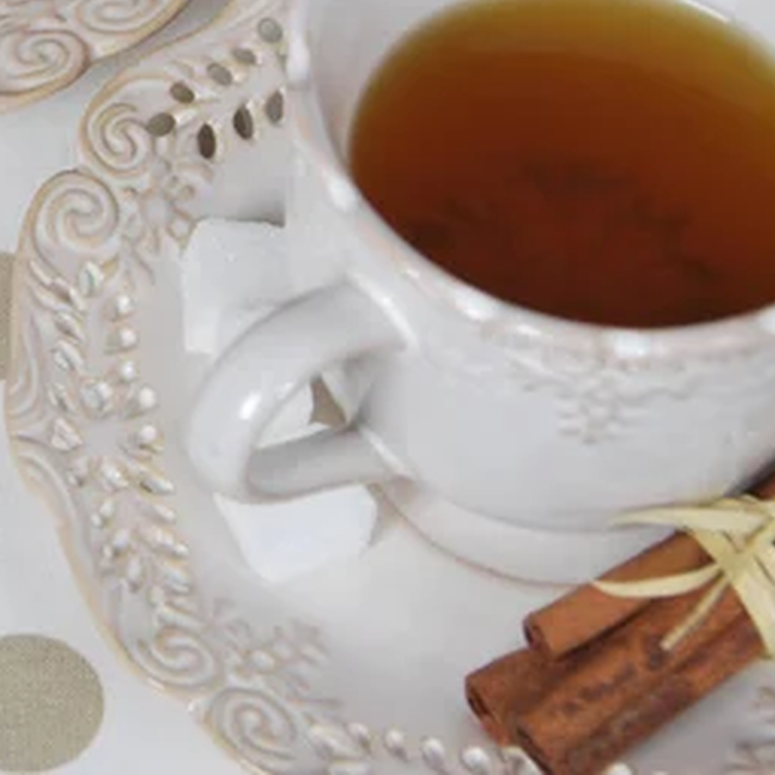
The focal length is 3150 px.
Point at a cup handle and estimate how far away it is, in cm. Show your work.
Pixel: (275, 384)
Edge pixels: (226, 493), (357, 287)
Size in pixels = sqrt((357 - 226)**2 + (493 - 287)**2) = 244 px
Real size ~ 3.8 cm
Distance from the camera = focal length * real size / size in pixels = 3150 * 3.8 / 244 = 49.1 cm
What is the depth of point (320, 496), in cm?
53.7
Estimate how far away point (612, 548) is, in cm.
53.3
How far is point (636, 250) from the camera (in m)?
0.520
